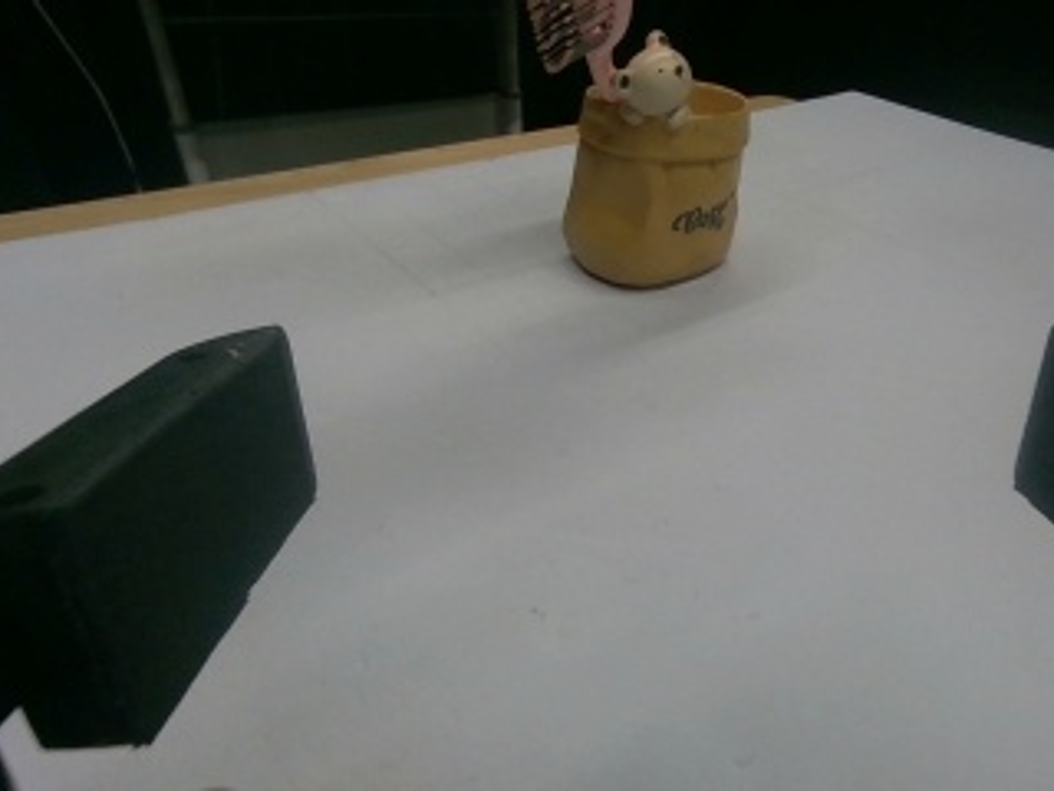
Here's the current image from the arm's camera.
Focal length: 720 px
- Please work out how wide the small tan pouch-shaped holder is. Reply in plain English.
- The breadth of the small tan pouch-shaped holder is about 76 mm.
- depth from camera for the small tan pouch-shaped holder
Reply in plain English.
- From where the picture was taken, the small tan pouch-shaped holder is about 307 mm away.
